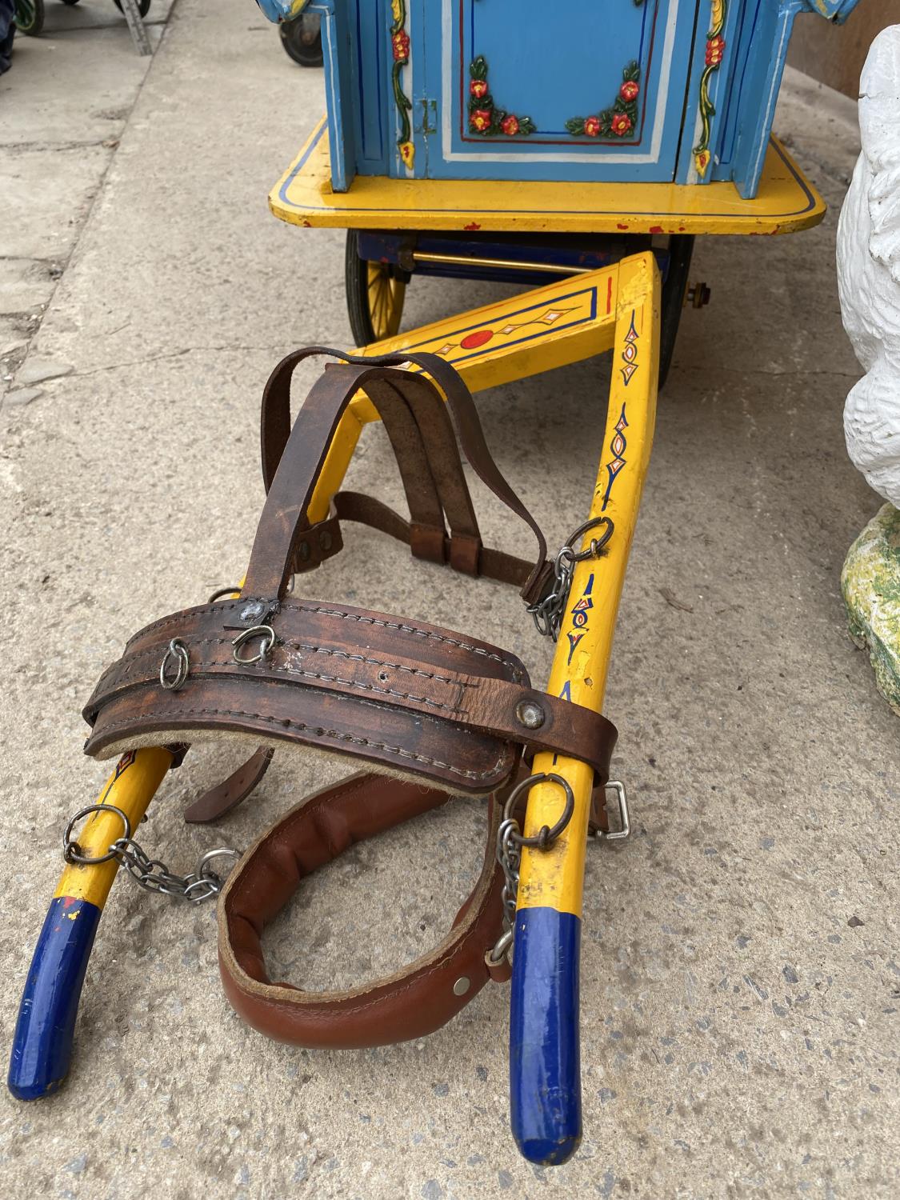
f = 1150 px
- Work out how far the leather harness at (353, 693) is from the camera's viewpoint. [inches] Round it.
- 29 in.
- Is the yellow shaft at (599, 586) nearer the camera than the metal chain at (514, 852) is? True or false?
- False.
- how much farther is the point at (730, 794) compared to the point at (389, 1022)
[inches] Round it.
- 10 in.
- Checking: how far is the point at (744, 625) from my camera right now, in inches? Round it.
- 46 in.
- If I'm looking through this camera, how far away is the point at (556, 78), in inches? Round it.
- 48 in.
